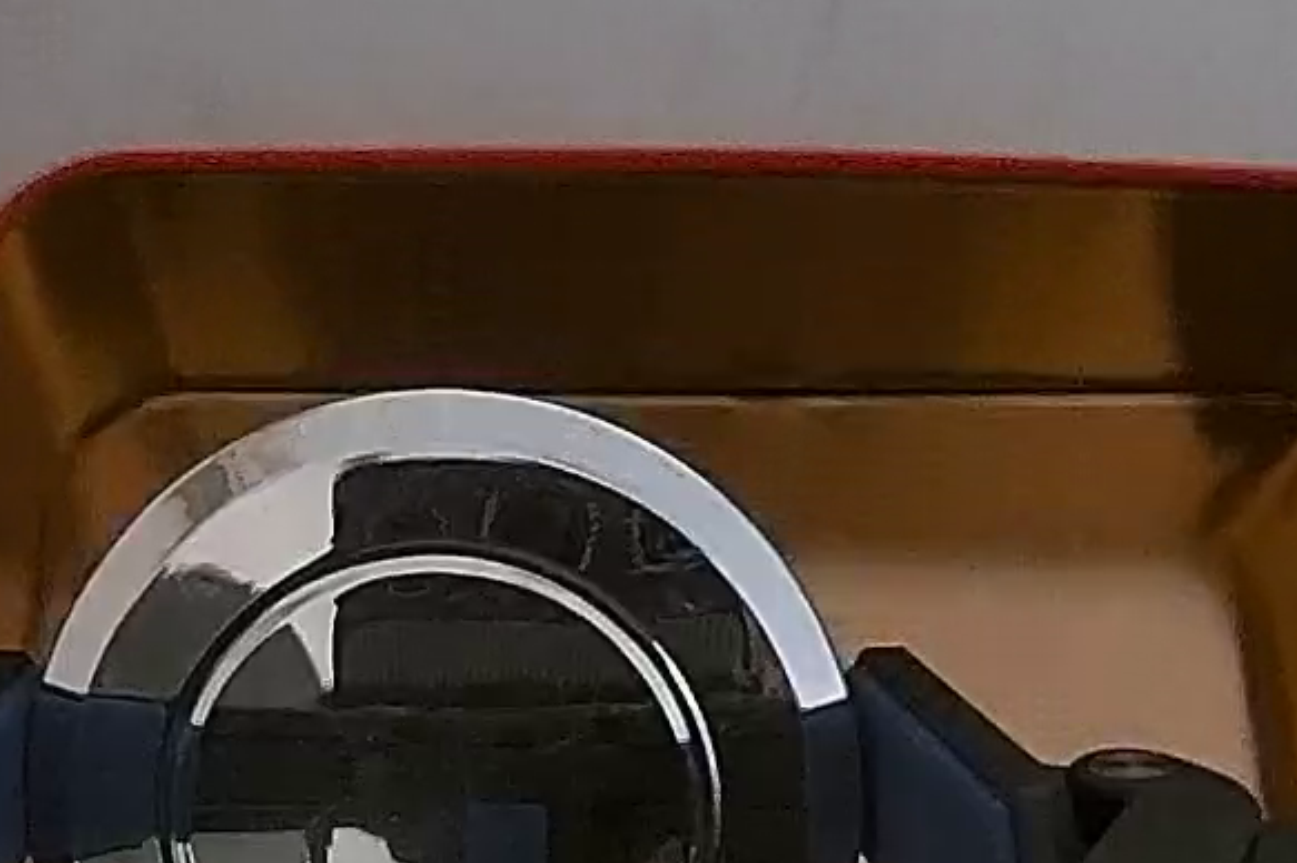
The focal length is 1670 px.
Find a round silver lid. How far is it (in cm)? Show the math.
Position in the image: (506, 824)
Endpoints: (163, 795), (850, 738)
Apparent size = √((850 - 163)² + (795 - 738)²) = 689 px
Real size ≈ 5.7 cm
Distance from the camera = focal length · real size / apparent size = 1670 · 5.7 / 689 = 13.8 cm
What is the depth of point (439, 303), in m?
0.20
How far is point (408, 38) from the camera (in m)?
0.26
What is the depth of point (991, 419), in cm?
21.7
